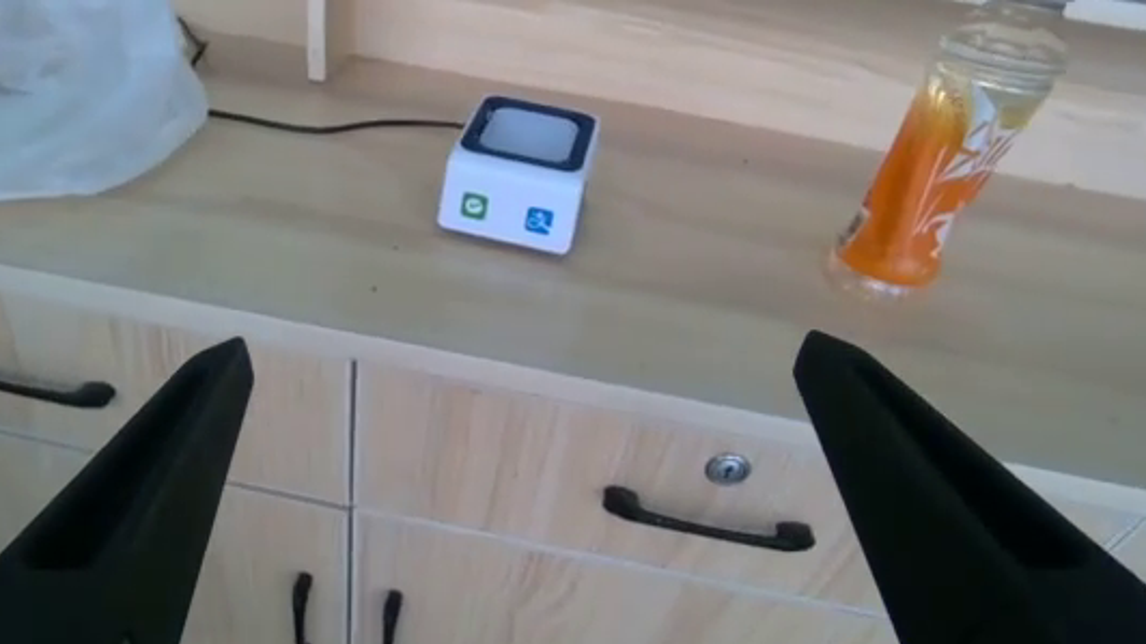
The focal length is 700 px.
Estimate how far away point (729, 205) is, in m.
0.584
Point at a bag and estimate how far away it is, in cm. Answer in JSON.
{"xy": [57, 104], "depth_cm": 44.8}
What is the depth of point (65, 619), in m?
0.068
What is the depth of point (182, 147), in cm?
55.1
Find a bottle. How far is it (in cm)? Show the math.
Pixel: (1000, 65)
Edge pixels: (908, 116), (992, 169)
Size in pixels = sqrt((992 - 908)**2 + (169 - 116)**2) = 99 px
Real size ~ 6.1 cm
Distance = focal length * real size / size in pixels = 700 * 6.1 / 99 = 43.1 cm
